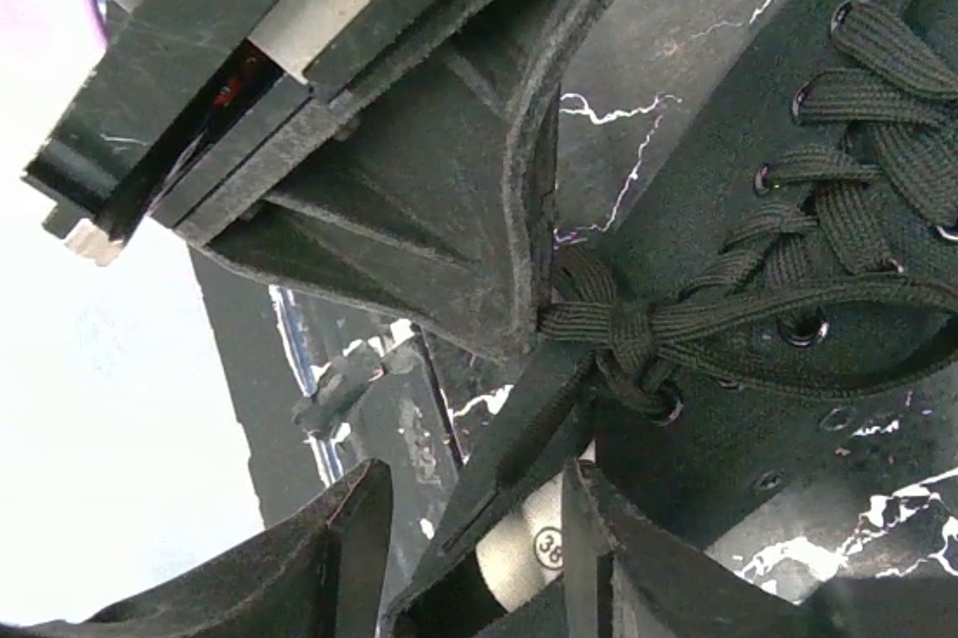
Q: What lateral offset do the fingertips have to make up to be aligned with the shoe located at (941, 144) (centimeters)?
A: 8.5 centimeters right.
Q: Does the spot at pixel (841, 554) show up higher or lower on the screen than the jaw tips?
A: Lower.
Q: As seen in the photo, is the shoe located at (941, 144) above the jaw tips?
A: Yes.
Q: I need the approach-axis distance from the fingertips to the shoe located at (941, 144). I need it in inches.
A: 1.4 inches.
